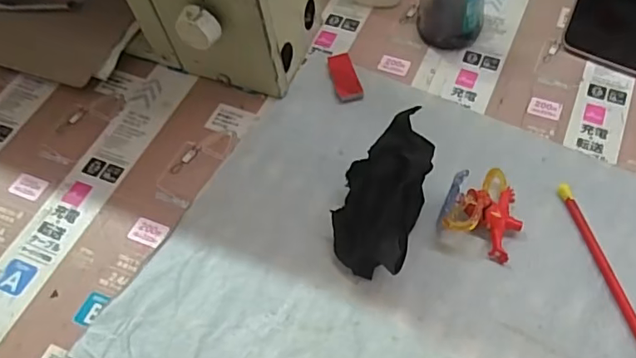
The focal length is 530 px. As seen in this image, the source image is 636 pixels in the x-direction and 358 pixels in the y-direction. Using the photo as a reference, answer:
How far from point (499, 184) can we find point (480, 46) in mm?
132

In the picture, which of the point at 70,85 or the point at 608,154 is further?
the point at 70,85

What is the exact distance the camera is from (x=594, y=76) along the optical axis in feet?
1.235

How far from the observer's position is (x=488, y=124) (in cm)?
36.6

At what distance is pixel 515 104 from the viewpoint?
37.3 centimetres

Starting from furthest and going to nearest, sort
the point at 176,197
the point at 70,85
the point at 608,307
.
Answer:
the point at 70,85 → the point at 176,197 → the point at 608,307

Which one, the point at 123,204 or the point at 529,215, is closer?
the point at 529,215

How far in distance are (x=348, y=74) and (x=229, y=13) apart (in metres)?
0.095

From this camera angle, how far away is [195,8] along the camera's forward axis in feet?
1.120

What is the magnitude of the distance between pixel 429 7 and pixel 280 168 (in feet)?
0.565

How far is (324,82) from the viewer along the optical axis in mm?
400

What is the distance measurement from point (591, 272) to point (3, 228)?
37.3 cm

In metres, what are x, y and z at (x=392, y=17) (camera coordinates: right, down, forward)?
(0.062, -0.132, 0.434)

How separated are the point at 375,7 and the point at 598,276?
277 millimetres

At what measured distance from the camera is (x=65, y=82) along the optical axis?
16.84 inches

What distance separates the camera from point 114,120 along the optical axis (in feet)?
1.338

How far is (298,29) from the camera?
0.399 meters

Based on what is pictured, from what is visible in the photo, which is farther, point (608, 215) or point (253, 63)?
point (253, 63)

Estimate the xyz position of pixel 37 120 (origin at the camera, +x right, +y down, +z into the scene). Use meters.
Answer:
(-0.202, -0.042, 0.418)

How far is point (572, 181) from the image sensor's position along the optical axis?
0.331 m

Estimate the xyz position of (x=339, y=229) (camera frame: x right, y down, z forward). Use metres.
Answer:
(0.014, 0.031, 0.319)

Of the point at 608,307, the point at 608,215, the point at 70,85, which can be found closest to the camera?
the point at 608,307

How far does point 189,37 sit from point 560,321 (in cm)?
28.5
